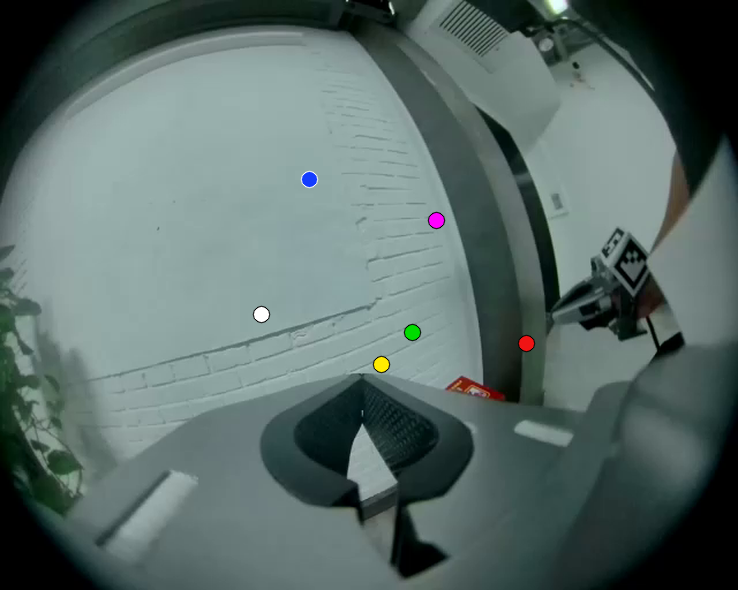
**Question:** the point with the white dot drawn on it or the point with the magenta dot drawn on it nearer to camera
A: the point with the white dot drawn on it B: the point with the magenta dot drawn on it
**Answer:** A: the point with the white dot drawn on it

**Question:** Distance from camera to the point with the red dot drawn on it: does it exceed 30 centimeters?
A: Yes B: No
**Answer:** A: Yes

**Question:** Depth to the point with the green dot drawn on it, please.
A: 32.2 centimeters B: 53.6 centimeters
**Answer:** B: 53.6 centimeters

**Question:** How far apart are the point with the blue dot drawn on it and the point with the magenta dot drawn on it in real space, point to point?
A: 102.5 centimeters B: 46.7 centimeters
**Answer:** B: 46.7 centimeters

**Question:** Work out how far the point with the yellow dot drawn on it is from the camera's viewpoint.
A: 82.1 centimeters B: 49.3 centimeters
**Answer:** B: 49.3 centimeters

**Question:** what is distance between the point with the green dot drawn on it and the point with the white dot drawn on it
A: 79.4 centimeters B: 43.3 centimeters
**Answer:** B: 43.3 centimeters

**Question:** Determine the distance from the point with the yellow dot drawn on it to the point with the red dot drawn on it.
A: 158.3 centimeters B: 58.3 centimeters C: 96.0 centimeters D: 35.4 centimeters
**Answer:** B: 58.3 centimeters

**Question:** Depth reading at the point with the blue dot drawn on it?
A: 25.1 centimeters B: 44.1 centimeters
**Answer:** B: 44.1 centimeters

